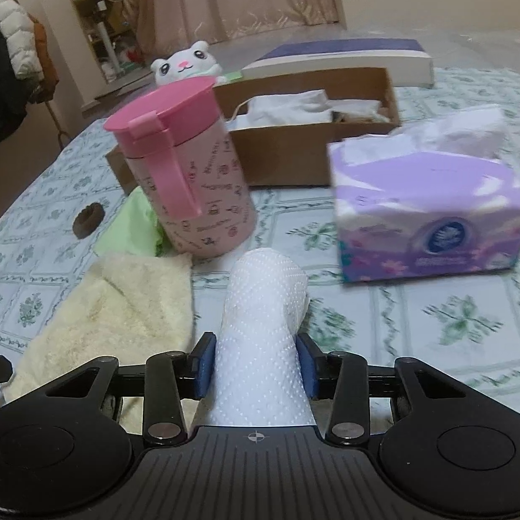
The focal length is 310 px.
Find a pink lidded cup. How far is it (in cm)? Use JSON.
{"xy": [190, 177], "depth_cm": 21.6}
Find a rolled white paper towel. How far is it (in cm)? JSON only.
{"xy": [263, 306], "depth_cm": 13.6}
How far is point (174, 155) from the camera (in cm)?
19.4
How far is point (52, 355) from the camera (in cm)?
17.1
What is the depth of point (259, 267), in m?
0.16
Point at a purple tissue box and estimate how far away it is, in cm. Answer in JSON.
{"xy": [428, 210], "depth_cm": 15.6}
